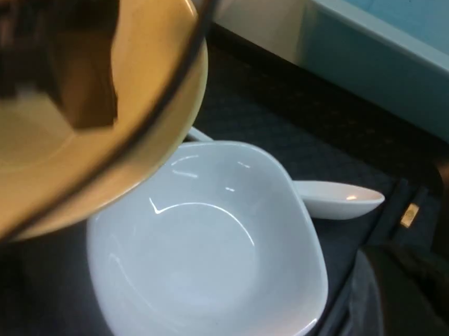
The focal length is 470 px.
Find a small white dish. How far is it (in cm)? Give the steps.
Location: (208, 267)
Opposite edges: (87, 238), (317, 238)
Size in pixels = 317 − 87 = 230 px
True size ≈ 13.3 cm
Distance = focal length × true size ÷ size in pixels = 470 × 13.3 ÷ 230 = 27.2 cm
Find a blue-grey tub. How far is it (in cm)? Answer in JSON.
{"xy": [422, 28], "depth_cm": 45.8}
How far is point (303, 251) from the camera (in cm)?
28.4
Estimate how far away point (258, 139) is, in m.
0.350
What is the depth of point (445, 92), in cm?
32.3
